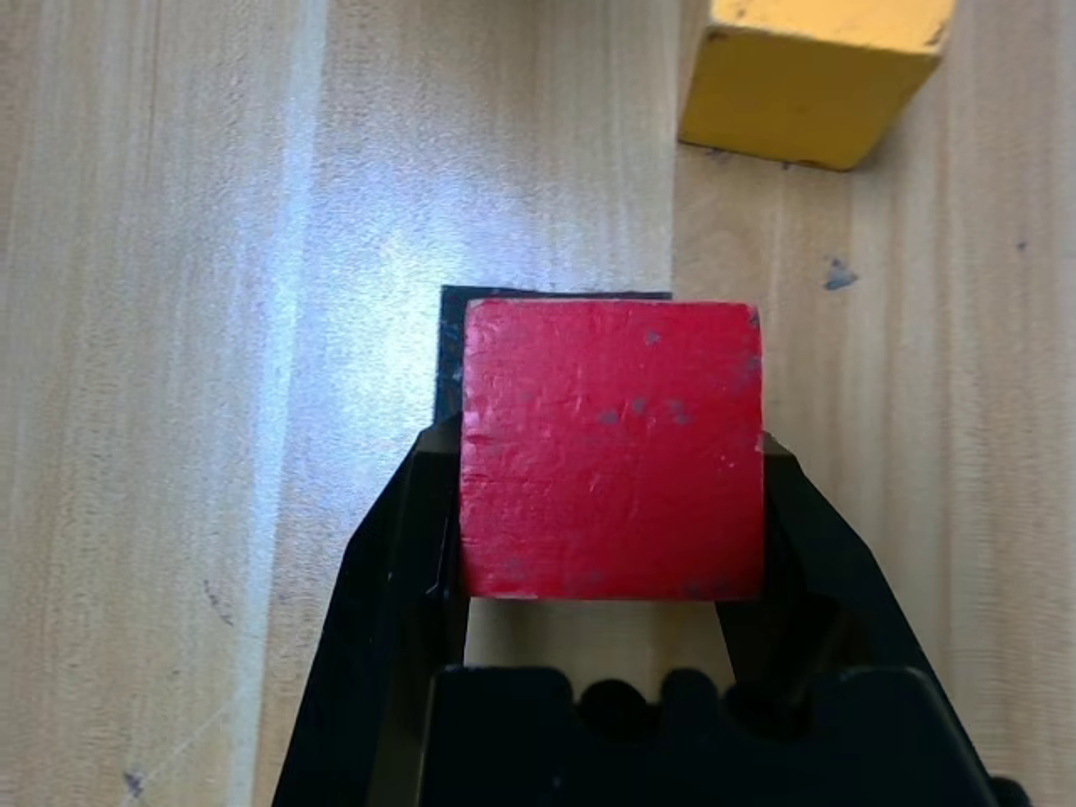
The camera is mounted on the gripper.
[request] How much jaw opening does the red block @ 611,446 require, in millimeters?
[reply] Around 40 millimeters across.
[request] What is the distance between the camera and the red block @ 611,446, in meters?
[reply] It's roughly 0.089 meters from the lens.
